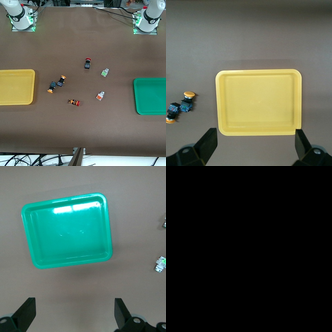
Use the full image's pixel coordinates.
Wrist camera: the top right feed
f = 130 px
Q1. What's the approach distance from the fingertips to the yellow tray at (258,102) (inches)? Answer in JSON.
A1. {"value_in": 15.2}

